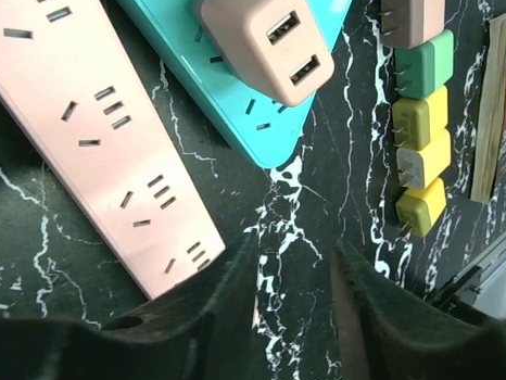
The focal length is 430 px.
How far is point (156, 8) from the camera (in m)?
0.157
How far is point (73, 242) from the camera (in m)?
0.193
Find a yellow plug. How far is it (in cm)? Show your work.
Position in the image: (420, 206)
Opposite edges: (405, 229), (438, 178)
Apparent size = sqrt((438 - 405)**2 + (229 - 178)**2) = 61 px
True size ~ 5.5 cm
Depth = focal length * true size / apparent size = 430 * 5.5 / 61 = 38.8 cm
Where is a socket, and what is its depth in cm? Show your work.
Position in the image: (37, 33)
Opposite edges: (22, 128), (134, 71)
Apparent size = sqrt((134 - 22)**2 + (128 - 71)**2) = 126 px
True size ~ 4.3 cm
Depth = focal length * true size / apparent size = 430 * 4.3 / 126 = 14.7 cm
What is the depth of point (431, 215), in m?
0.388
